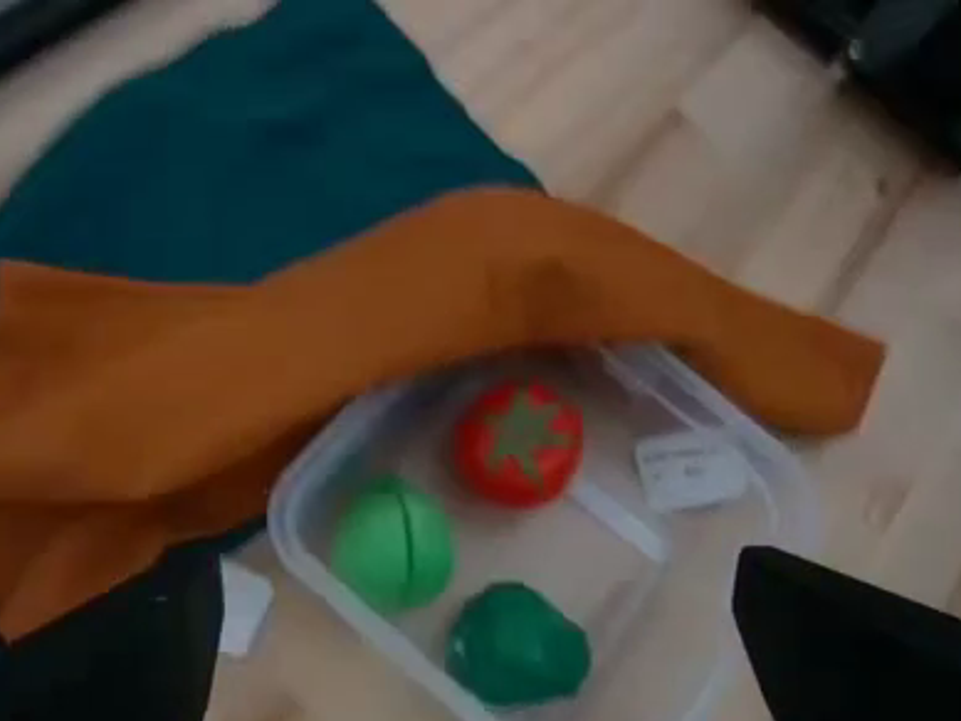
(1) If paper is unrolled rightward across the image from beyond both, which of the white card @ (688, 465) or the red tomato @ (517, 433) vanishes under it first?
Solution: the red tomato
(2) In pixel coordinates, is x of the white card @ (688, 465) minus x of the red tomato @ (517, 433) positive or negative?
Solution: positive
